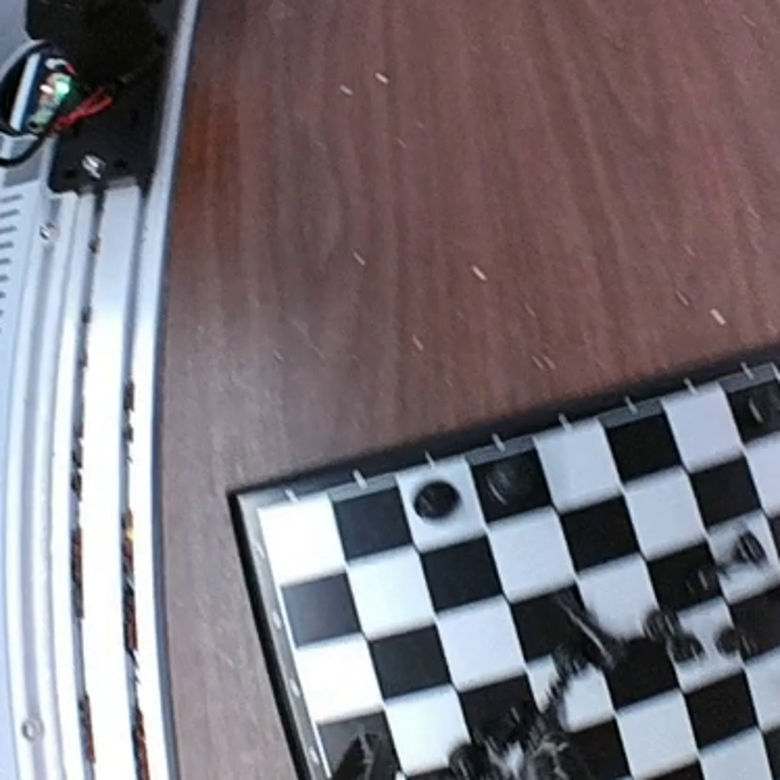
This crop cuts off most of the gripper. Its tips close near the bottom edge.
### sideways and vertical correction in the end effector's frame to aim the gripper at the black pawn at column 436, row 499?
The sideways and vertical offset from the gripper's axis to the black pawn at column 436, row 499 is 0.008 m to the left and 0.081 m down.

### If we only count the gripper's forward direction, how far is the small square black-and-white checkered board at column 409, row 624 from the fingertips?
To be level with the small square black-and-white checkered board at column 409, row 624, the gripper must still advance 0.164 m.

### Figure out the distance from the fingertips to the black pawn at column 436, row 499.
The Euclidean distance from the gripper fingertips to the black pawn at column 436, row 499 is 0.214 m.

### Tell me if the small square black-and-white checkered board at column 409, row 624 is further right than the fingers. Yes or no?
no

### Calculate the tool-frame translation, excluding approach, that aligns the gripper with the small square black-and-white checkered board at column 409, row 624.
The in-plane displacement from the gripper axis to the small square black-and-white checkered board at column 409, row 624 amounts to 0.020 m to the left and 0.124 m down.

